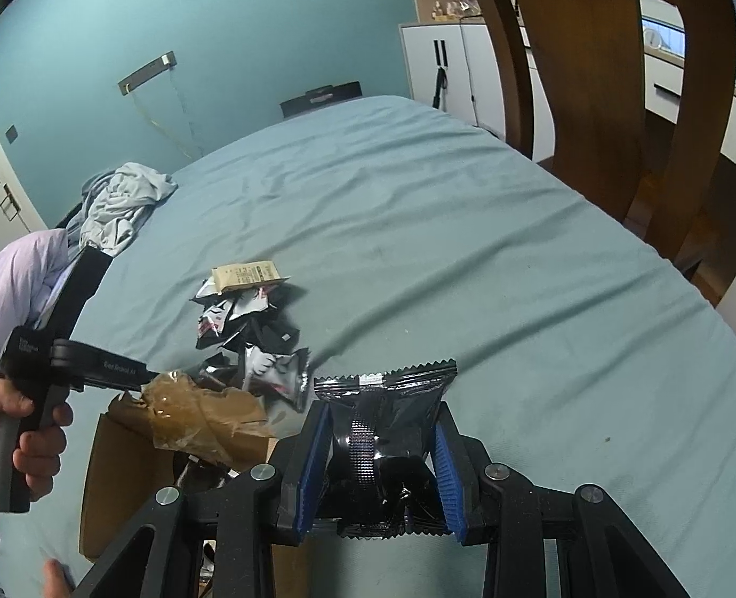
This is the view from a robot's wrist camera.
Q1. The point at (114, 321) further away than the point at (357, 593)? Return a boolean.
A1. true

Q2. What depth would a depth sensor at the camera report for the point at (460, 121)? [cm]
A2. around 61 cm

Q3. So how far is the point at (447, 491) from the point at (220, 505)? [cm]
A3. around 6 cm

